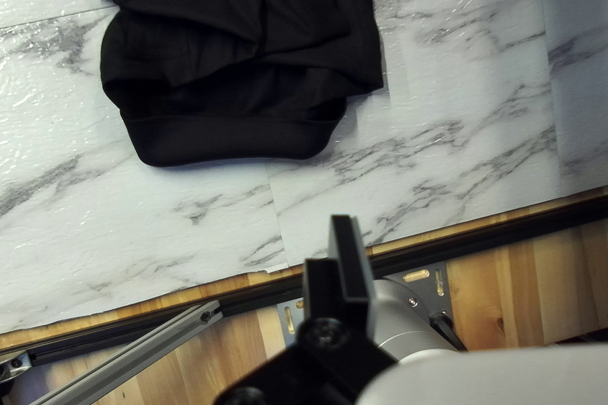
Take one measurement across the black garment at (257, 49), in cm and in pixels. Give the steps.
Real size ≈ 25.1 cm
Edge pixels: (101, 59), (379, 43)
Size in the image = sqrt((379 - 101)^2 + (59 - 43)^2) = 278 px
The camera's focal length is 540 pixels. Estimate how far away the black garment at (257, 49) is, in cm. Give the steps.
Depth = focal length * real size / size in the image = 540 * 25.1 / 278 = 48.8 cm
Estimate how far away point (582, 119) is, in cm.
57.4
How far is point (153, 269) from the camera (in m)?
0.534
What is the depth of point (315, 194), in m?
0.544
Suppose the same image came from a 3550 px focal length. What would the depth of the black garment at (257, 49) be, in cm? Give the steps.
Depth = focal length * real size / size in the image = 3550 * 25.1 / 278 = 320.5 cm
